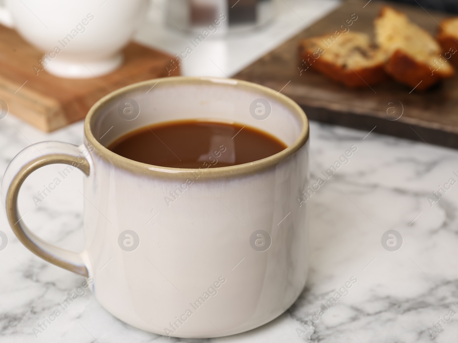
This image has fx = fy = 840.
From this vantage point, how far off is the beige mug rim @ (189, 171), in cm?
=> The camera is separated from the beige mug rim @ (189, 171) by 32.5 cm.
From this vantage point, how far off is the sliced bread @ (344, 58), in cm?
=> The camera is separated from the sliced bread @ (344, 58) by 53.0 cm.
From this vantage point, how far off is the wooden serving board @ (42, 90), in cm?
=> The camera is separated from the wooden serving board @ (42, 90) by 51.7 cm.
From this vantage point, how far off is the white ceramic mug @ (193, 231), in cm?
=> The camera is separated from the white ceramic mug @ (193, 231) by 33.4 cm.
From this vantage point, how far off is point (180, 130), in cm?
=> The camera is separated from point (180, 130) by 38.9 cm.
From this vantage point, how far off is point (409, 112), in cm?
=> The camera is separated from point (409, 112) by 49.7 cm.
